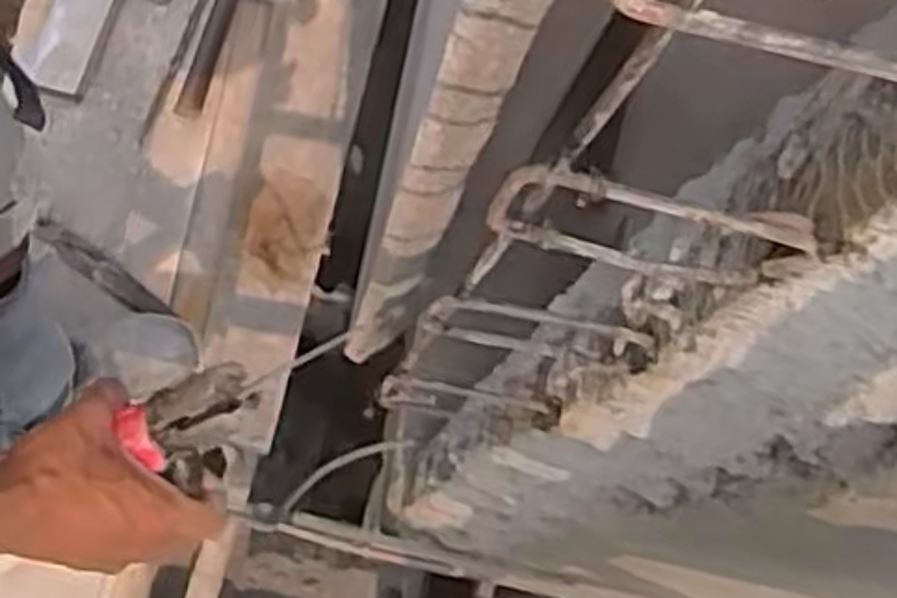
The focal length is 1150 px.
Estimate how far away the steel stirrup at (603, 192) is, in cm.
56.8
